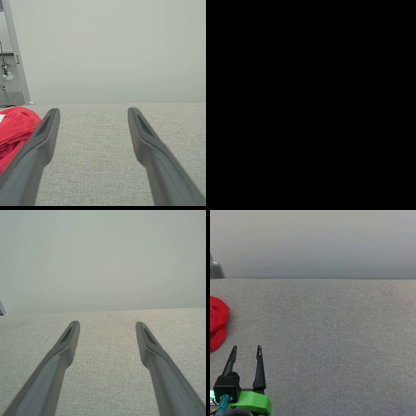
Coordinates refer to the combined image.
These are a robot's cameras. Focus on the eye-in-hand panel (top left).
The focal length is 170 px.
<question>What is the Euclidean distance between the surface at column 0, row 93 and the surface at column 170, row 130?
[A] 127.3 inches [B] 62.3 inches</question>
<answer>[B] 62.3 inches</answer>
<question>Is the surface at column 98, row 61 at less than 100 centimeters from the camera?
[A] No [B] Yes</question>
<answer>[B] Yes</answer>
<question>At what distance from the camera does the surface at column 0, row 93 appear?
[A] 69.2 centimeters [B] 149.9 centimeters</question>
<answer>[B] 149.9 centimeters</answer>
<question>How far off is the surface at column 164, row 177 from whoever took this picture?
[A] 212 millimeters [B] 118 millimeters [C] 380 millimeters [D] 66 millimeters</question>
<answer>[D] 66 millimeters</answer>
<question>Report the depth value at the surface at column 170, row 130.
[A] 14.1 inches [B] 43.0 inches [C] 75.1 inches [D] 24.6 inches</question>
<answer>[A] 14.1 inches</answer>
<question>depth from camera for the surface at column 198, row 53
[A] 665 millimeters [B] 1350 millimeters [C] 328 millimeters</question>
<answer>[A] 665 millimeters</answer>
